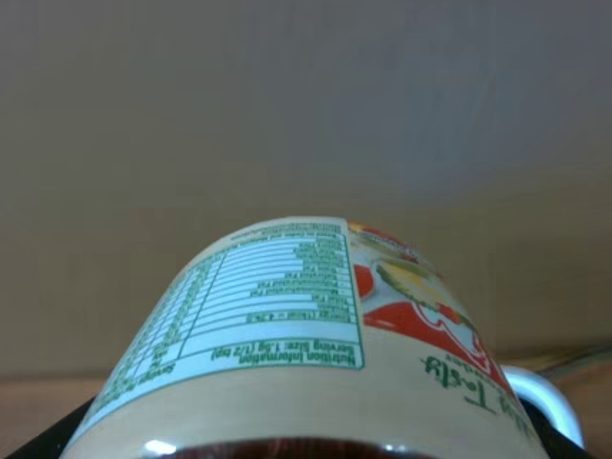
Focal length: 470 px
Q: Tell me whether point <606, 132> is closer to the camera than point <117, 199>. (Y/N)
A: Y.
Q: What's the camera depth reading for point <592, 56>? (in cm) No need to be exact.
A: 16
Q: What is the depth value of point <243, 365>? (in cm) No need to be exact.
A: 6
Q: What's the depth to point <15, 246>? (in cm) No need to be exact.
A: 28
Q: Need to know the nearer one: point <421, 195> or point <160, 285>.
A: point <421, 195>
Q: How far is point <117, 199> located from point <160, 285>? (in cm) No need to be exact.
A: 7
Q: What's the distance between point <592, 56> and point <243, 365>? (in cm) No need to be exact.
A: 16
